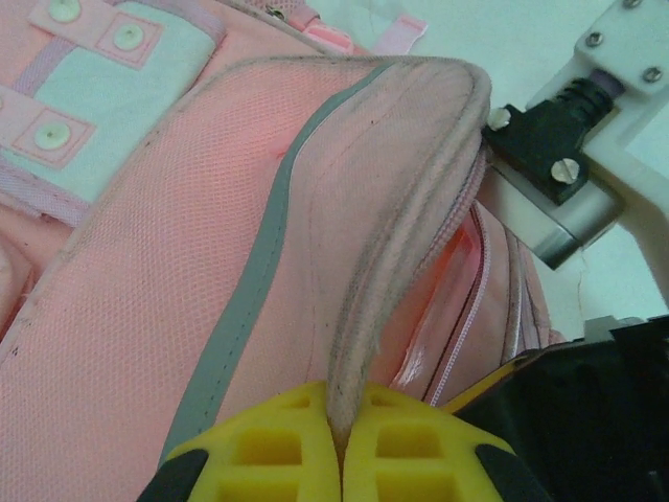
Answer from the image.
depth to the surface at (607, 56): 9.0 centimetres
depth to the surface at (174, 395): 13.0 centimetres
depth to the surface at (6, 253): 15.8 centimetres
depth to the surface at (280, 318): 13.1 centimetres
depth to the surface at (28, 223): 16.6 centimetres
depth to the surface at (504, 208): 10.0 centimetres
distance camera to the surface at (359, 19): 33.3 centimetres
direct distance the surface at (504, 208)–the surface at (6, 253): 17.9 centimetres
